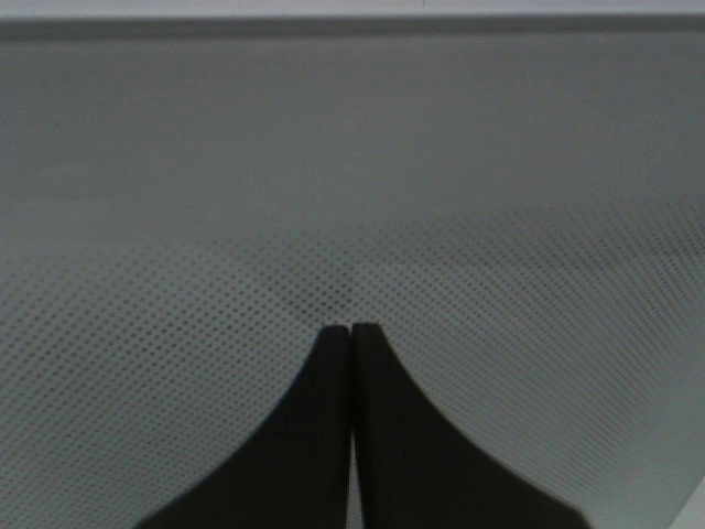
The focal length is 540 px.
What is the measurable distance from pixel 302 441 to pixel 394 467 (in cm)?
1.4

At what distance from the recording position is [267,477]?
66 millimetres

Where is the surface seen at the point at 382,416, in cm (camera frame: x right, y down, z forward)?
(0.5, 2.6, 8.2)

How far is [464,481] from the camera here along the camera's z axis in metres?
0.064

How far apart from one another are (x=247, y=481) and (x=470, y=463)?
0.091ft

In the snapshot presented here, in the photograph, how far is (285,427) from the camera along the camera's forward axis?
0.080m

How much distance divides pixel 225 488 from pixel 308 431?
16 mm

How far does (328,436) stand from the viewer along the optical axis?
0.077m

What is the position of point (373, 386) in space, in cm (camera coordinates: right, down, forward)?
(0.4, 2.4, 9.1)

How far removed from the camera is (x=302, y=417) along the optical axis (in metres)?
0.082

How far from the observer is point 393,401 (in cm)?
8.6

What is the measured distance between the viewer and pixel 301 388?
91mm

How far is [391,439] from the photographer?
75mm

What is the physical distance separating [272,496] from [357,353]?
42mm

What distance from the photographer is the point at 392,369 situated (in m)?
0.096

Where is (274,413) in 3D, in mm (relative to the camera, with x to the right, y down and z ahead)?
(-12, 27, 84)
